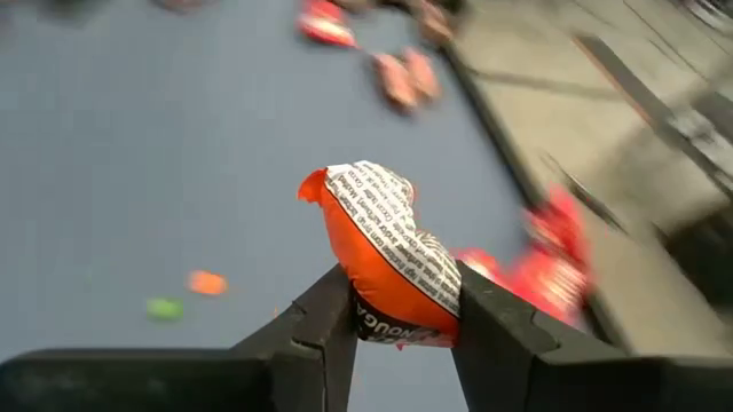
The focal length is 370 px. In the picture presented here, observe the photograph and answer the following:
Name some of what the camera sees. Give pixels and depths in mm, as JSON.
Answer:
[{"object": "loose sweets", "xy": [403, 78], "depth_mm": 448}, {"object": "candy", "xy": [384, 258], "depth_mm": 76}]

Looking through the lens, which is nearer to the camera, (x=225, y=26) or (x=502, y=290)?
(x=502, y=290)

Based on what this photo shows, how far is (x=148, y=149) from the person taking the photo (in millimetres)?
306

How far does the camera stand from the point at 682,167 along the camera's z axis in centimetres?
246.3

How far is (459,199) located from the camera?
0.402 meters

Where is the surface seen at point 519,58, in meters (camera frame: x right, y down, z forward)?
(1.066, -1.056, 2.614)

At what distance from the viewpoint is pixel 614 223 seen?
6.306ft

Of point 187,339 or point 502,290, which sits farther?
point 187,339

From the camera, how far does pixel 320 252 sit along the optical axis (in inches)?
12.19

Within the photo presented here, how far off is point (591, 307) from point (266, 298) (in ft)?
1.041

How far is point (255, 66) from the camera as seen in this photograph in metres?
0.404

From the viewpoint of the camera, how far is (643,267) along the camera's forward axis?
1809mm

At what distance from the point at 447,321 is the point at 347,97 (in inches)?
15.05

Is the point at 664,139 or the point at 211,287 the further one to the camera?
the point at 664,139

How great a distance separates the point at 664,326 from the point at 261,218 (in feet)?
6.568

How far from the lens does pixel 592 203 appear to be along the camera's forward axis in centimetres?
194.9

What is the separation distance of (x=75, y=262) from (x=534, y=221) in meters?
0.406

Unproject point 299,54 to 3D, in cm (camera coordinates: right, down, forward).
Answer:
(-8.3, -18.3, 44.1)
